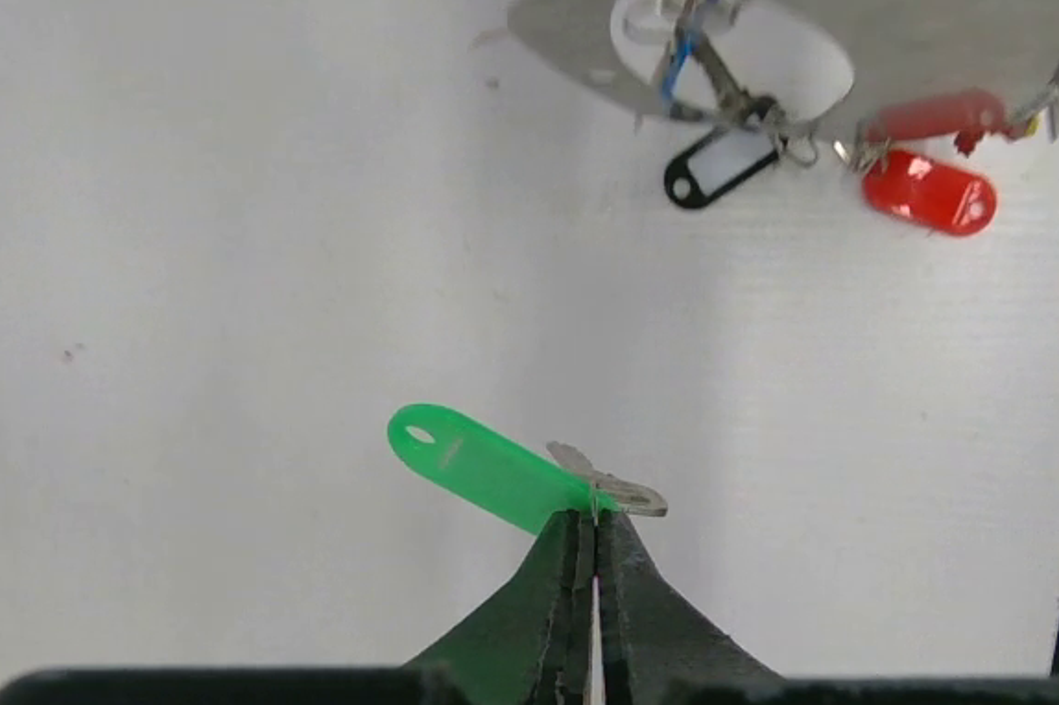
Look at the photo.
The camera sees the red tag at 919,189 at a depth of 28 cm.
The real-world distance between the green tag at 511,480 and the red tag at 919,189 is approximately 21 cm.
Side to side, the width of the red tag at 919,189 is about 2 cm.
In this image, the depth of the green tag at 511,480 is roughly 15 cm.
